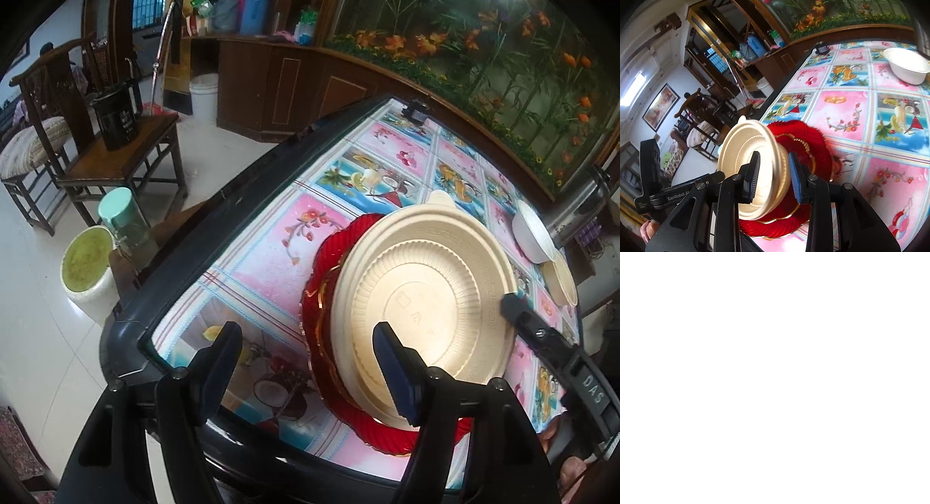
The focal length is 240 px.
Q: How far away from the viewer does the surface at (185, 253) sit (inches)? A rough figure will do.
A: 7 inches.
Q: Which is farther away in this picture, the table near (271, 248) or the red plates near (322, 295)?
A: The table.
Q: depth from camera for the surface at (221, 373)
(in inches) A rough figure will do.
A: 3 inches.
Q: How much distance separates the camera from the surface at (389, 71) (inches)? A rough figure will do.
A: 35 inches.
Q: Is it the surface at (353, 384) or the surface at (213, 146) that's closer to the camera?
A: The surface at (353, 384).
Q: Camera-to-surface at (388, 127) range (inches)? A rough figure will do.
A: 16 inches.
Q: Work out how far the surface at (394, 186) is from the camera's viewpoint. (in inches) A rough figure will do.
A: 12 inches.
